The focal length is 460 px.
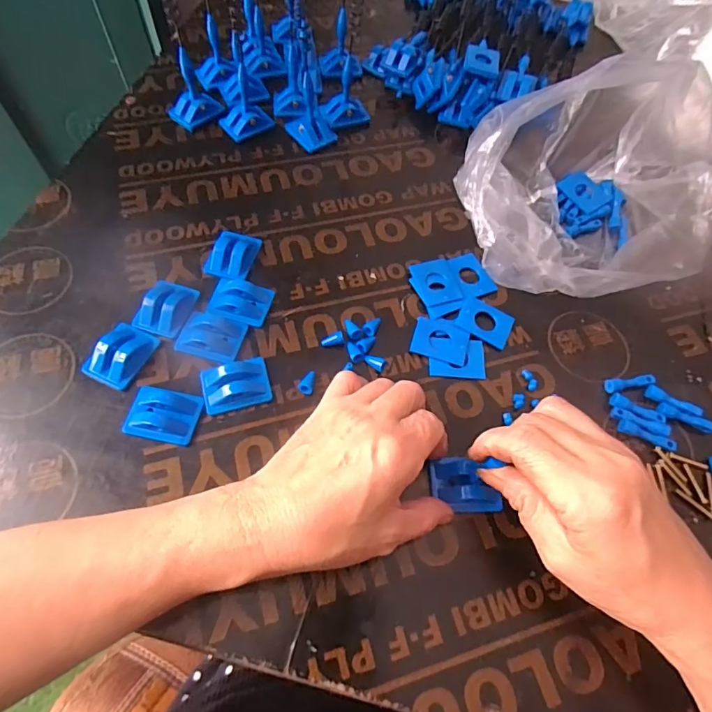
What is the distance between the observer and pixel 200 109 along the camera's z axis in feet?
1.473

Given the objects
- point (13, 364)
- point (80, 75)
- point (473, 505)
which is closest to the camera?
point (473, 505)

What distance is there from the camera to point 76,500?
280 millimetres

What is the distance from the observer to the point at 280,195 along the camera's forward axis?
1.355 ft

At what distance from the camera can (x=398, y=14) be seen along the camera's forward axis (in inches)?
23.14

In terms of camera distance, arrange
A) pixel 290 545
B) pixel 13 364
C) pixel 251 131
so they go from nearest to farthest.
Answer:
1. pixel 290 545
2. pixel 13 364
3. pixel 251 131

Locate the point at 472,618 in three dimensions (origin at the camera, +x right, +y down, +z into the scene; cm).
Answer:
(6.7, 15.2, 26.6)

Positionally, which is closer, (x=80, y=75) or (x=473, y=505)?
(x=473, y=505)

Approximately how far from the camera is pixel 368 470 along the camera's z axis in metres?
0.227

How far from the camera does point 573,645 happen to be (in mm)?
262

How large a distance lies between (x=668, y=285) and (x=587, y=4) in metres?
0.393

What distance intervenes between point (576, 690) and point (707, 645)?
8.1 cm

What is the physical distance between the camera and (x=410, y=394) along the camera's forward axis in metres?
0.272

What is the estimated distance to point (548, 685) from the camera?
0.828 feet

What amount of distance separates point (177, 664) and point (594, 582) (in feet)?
1.853

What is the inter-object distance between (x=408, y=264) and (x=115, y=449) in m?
0.257

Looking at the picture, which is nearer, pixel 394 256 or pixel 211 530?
pixel 211 530

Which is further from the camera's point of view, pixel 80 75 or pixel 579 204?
pixel 80 75

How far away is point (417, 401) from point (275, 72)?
15.98 inches

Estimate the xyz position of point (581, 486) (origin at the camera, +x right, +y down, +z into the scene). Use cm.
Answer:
(10.3, 5.9, 21.0)

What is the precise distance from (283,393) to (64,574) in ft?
0.516

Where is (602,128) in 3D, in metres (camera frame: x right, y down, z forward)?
(0.217, -0.200, 0.405)

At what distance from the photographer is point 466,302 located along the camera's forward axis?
0.365 m
